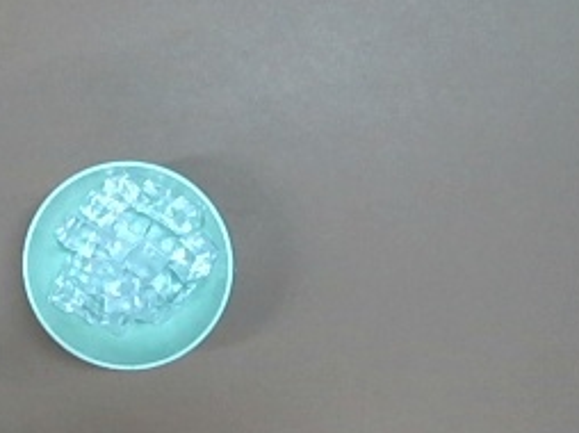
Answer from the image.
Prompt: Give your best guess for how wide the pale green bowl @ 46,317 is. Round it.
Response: 5 inches

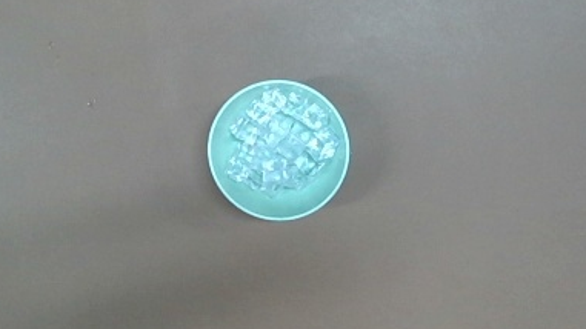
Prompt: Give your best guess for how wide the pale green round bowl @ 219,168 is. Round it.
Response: 5 inches

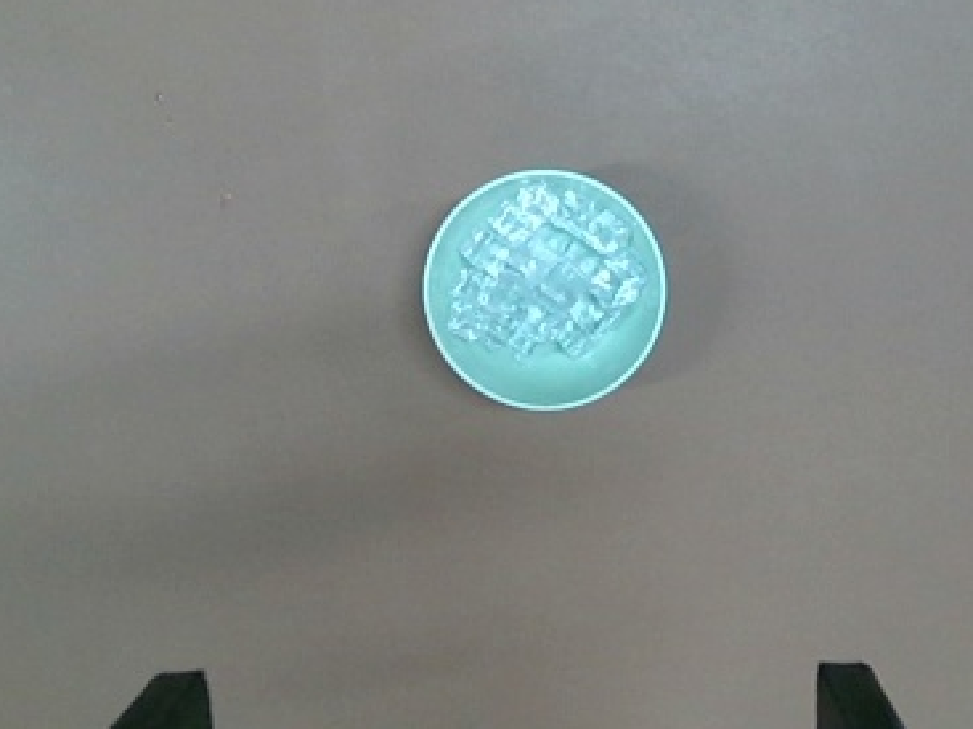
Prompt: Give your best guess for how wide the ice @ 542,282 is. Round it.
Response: 4 inches

